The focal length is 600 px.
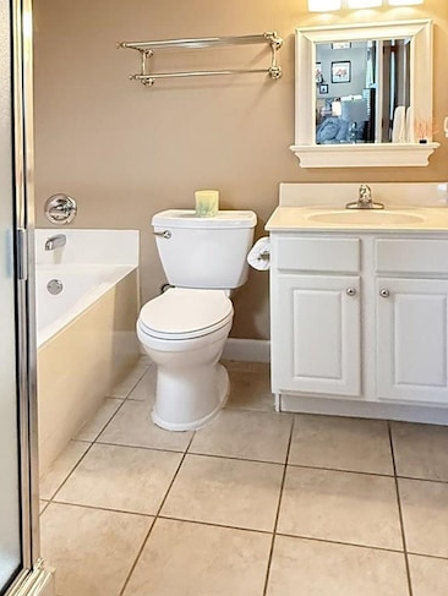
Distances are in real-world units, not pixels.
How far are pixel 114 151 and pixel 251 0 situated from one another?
3.27 feet

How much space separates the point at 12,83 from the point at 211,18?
178 centimetres

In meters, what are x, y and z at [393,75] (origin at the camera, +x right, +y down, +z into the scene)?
(0.76, -1.00, 2.60)

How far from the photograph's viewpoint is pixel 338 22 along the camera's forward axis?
2.61m

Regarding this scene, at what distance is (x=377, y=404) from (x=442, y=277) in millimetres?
602

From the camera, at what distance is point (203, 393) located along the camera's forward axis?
2.51m

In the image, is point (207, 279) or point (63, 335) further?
point (207, 279)

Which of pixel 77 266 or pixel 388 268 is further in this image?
pixel 77 266

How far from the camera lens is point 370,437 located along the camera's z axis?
2.40 metres

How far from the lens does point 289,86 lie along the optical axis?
8.98 feet

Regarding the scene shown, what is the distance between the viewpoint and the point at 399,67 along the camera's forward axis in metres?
2.59

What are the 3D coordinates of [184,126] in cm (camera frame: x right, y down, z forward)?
(-20, -86, 289)

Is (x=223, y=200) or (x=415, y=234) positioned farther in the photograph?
(x=223, y=200)

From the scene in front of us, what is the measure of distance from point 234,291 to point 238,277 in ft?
0.92

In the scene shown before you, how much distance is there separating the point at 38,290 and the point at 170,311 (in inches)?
37.2

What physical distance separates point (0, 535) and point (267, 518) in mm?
849

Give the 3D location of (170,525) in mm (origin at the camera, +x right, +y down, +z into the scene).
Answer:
(-163, 683, 1885)

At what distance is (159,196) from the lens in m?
2.99

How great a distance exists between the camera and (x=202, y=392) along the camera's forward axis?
8.22 ft

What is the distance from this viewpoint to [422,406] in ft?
8.03

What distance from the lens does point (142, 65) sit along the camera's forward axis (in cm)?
287
